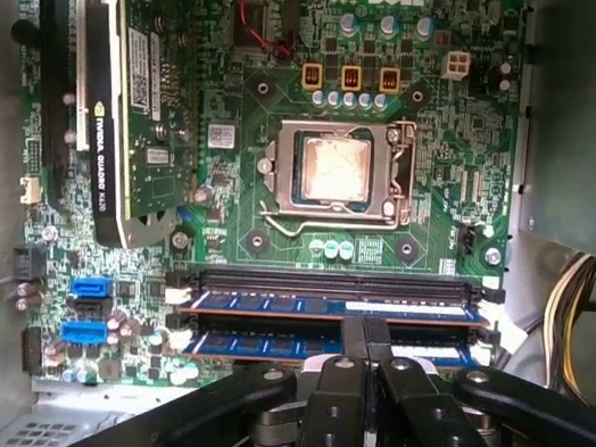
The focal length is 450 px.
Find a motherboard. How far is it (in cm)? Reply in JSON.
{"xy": [254, 105], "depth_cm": 21.8}
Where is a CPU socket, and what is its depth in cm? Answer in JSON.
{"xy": [332, 173], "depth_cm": 21.6}
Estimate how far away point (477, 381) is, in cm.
11.0
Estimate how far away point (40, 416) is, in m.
0.238
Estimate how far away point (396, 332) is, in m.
0.214
